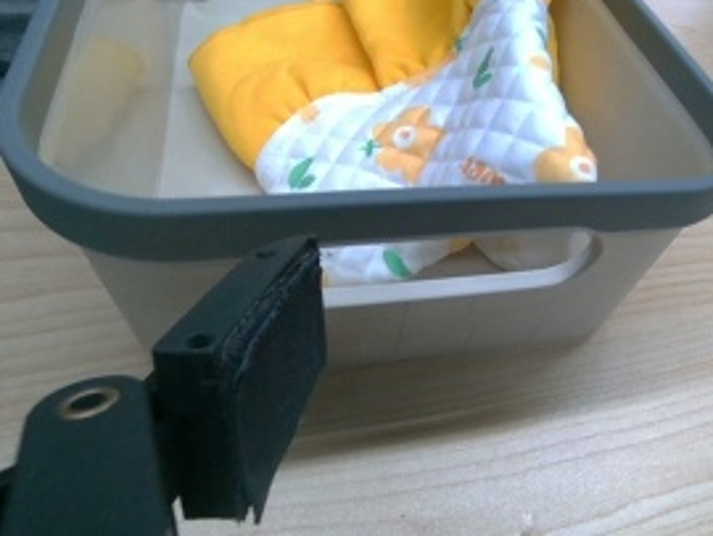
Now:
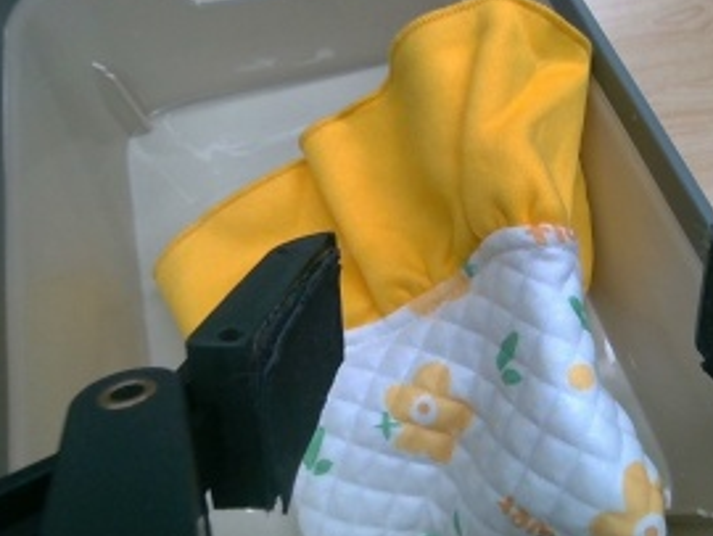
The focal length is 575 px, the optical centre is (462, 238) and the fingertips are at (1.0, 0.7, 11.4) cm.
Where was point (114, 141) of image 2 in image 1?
out of view
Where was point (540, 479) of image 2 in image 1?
[498, 133]
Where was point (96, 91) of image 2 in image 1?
out of view
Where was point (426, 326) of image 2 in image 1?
[415, 90]
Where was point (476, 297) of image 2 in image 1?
[462, 55]
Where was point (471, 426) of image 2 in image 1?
[443, 141]
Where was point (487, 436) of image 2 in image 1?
[456, 134]
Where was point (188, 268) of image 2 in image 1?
[222, 53]
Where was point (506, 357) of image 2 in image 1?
[481, 72]
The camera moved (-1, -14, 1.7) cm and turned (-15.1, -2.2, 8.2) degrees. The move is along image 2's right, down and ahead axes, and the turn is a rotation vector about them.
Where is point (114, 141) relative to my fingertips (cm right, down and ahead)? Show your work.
In image 1: out of view, so can't triangulate
Depth by eye ≈ 25.0 cm
Right of the camera ≈ -15.3 cm
Down from the camera ≈ -4.3 cm
From the fingertips = (right, down, depth) - fingertips = (-15.3, -4.3, 25.0) - (1.0, 0.7, 11.4) = (-16.3, -5.0, 13.6) cm
If I closed now, would that point be between the fingertips? no
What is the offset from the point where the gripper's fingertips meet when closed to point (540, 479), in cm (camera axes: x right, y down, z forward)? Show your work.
In image 1: (498, 133)
Lens distortion: small
Without the rotation = (498, 133) rotated by (15.1, 2.2, -8.2) degrees = (496, -42)
Disparity in y = -42 - 479 = -521 px
Pixels from centre = -42 - 238 = -280 px
Depth = (focal length × move down - pixels from centre × move ahead) / disparity = (575 × (-14) - (-280) × 1.7) / (-521) = (-8050 - (-476)) / (-521) = -7574 / (-521) = 14.5 cm
Right of the camera = (x - centre x) × depth / focal length = (540 - 462) × 14.5 / 575 = 2.0 cm
Down from the camera = (y - centre y) × depth / focal length = (479 - 238) × 14.5 / 575 = 6.1 cm
From the fingertips = (right, down, depth) - fingertips = (2.0, 6.1, 14.5) - (1.0, 0.7, 11.4) = (1.0, 5.4, 3.1) cm
If I closed now, would that point be between the fingertips? no
